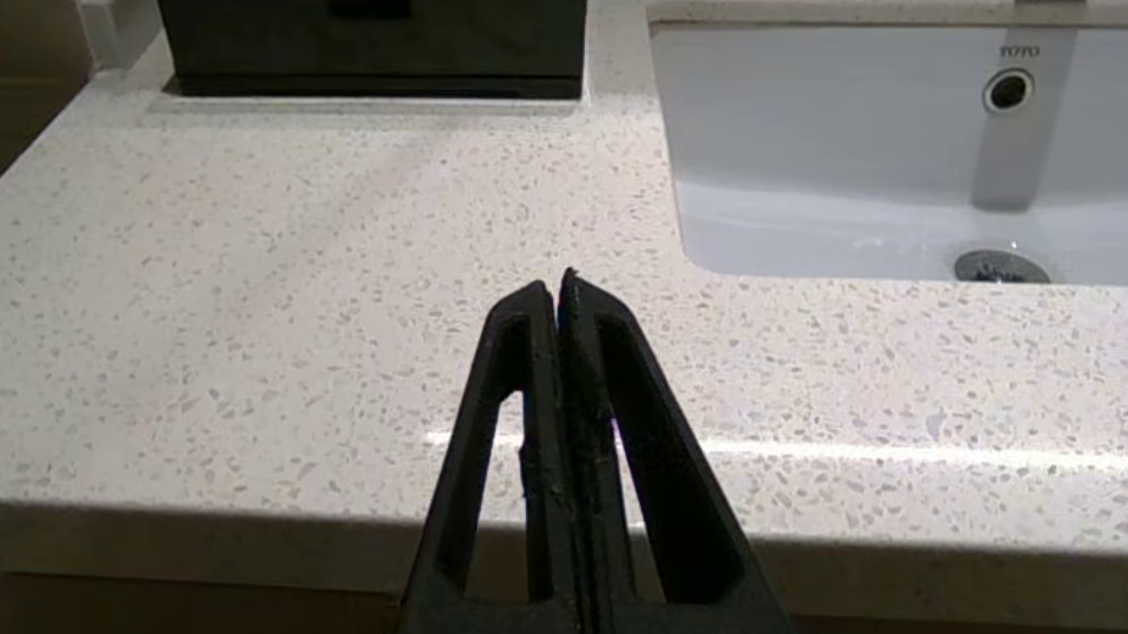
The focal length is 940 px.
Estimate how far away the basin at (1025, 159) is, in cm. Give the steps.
Actual span ≈ 14.6 cm
Edge pixels: (1025, 30), (1025, 254)
Span in pixels = 254 - 30 = 224 px
Distance from the camera = focal length · actual span / span in pixels = 940 · 14.6 / 224 = 61.3 cm
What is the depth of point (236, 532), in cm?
29.2
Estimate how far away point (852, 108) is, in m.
0.619
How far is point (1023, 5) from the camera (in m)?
0.574
